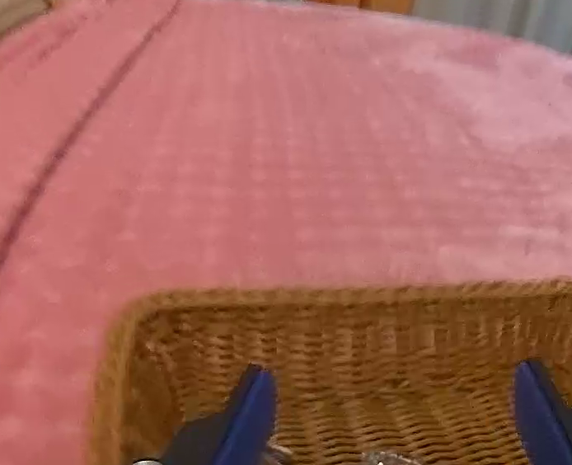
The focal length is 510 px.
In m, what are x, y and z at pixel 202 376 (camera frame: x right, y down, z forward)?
(-0.045, 0.073, 0.252)

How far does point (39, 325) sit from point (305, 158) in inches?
11.85

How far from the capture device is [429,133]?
23.02 inches

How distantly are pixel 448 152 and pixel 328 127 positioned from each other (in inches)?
5.50

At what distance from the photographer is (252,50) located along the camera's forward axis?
31.54 inches

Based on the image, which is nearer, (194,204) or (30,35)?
(194,204)

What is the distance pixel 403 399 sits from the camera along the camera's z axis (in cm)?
26.5

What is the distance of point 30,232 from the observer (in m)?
0.363

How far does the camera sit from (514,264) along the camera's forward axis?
37.8cm

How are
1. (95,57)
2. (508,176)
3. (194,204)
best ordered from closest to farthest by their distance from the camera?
(194,204), (508,176), (95,57)

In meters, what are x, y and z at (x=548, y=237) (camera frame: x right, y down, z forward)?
(0.238, 0.004, 0.418)

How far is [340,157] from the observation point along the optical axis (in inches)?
19.99

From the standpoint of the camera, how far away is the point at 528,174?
529mm

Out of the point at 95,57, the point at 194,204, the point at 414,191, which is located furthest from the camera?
the point at 95,57

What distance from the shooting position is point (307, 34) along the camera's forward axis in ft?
3.077

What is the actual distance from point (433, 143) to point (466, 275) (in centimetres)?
25.0

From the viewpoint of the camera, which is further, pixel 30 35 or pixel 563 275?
pixel 30 35

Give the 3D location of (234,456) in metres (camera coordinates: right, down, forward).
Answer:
(-0.012, 0.045, 0.097)

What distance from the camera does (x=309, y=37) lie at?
91.2 centimetres

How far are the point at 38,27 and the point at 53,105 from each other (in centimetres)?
33.4

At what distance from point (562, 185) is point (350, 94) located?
1.005ft

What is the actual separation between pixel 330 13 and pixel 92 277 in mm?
1009

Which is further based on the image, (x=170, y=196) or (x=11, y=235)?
(x=170, y=196)
